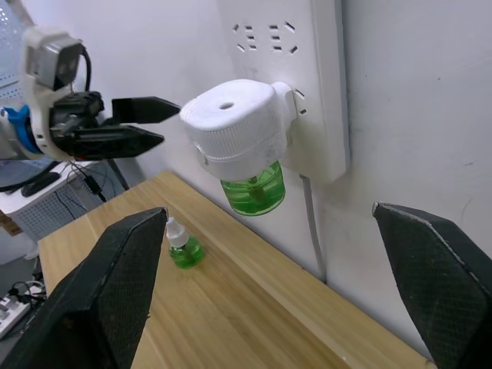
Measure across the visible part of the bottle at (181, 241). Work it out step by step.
Physical size ≈ 3.6 cm
Opposite edges: (169, 250), (191, 235)
Size in pixels = √((191 − 169)² + (250 − 235)²) = 27 px
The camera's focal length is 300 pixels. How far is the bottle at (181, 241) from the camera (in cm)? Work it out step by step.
Distance = focal length × physical size / size in pixels = 300 × 3.6 / 27 = 40.0 cm
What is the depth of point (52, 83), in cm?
25.5
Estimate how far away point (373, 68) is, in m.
0.184
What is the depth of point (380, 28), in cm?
16.8
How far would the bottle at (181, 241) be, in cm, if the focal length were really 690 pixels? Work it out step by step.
Distance = focal length × physical size / size in pixels = 690 × 3.6 / 27 = 92.0 cm
